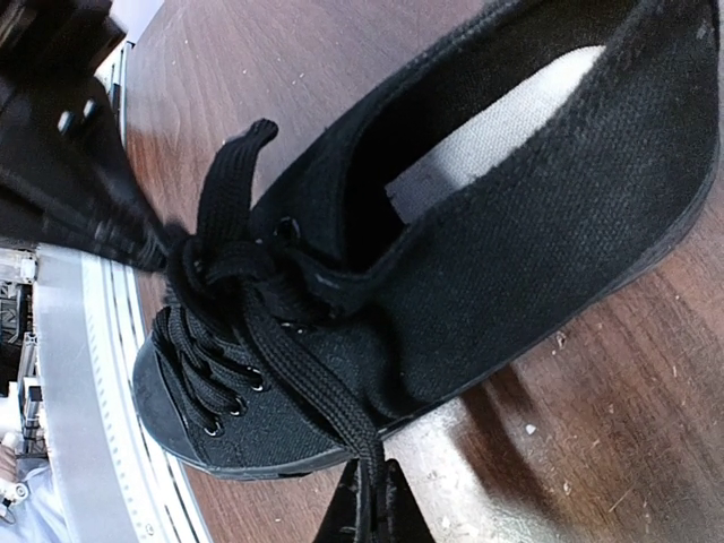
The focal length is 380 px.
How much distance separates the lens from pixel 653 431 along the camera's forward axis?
0.080 meters

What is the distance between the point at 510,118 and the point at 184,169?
21.7 cm

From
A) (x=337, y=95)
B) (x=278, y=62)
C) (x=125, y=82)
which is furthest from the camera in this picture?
(x=125, y=82)

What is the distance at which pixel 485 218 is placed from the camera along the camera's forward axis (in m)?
0.067

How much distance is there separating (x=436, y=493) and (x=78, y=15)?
8.03 inches

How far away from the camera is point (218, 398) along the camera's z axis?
11.6 cm

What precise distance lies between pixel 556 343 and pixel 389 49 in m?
0.133

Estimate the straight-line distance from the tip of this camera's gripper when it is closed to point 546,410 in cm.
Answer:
5.3

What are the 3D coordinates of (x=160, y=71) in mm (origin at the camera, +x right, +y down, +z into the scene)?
(-205, -195, 307)

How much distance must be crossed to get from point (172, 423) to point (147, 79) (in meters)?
0.357

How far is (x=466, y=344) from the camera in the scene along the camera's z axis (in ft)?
0.251

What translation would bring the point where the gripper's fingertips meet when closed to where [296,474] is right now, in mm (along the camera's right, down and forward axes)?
(-28, 22, 36)

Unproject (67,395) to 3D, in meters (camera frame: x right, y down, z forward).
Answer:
(-0.388, 0.163, 0.371)

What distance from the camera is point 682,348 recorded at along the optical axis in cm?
7.9

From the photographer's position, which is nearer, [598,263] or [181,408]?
[598,263]

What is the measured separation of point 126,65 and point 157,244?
0.470m

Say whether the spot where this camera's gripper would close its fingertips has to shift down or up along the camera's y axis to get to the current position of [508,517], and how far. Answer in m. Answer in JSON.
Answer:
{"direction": "down", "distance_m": 0.024}

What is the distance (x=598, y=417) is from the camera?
90 mm

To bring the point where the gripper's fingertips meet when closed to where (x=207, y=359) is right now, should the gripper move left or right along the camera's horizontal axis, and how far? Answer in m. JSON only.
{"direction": "left", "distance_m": 0.053}

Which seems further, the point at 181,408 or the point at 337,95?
the point at 337,95

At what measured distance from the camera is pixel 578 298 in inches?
2.61

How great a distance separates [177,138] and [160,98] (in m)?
0.084

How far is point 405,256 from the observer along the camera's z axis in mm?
74

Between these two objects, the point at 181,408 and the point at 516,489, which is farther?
the point at 181,408

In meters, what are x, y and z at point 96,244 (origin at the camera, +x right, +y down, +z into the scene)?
(-0.091, -0.008, 0.107)

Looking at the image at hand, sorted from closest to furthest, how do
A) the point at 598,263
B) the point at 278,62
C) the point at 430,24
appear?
the point at 598,263, the point at 430,24, the point at 278,62

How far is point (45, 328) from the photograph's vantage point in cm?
48.6
